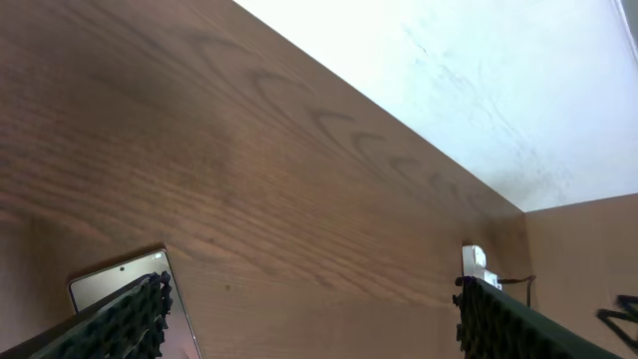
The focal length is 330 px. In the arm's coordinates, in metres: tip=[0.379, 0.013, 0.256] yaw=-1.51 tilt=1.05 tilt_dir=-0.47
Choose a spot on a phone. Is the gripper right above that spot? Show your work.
Phone: pixel (94, 285)
Where the gripper would land: (117, 301)
Gap right in the picture ~ -0.021 m
Gap up in the picture ~ 0.011 m
Picture right, in the arm's axes = (cos(yaw), sin(yaw)) = (cos(-1.51), sin(-1.51)) = (0.061, -0.998)
Picture up, in the arm's axes = (-sin(yaw), cos(yaw)) = (0.998, 0.061)
Move = gap right * picture right + gap up * picture up = -0.021 * (0.061, -0.998) + 0.011 * (0.998, 0.061) = (0.010, 0.022) m
New position = tip + move = (0.379, 0.013) + (0.010, 0.022) = (0.389, 0.035) m
Distance to move = sqrt(0.010**2 + 0.022**2) = 0.024 m
Lined up (within 0.02 m)? 0.024 >= 0.02, so no
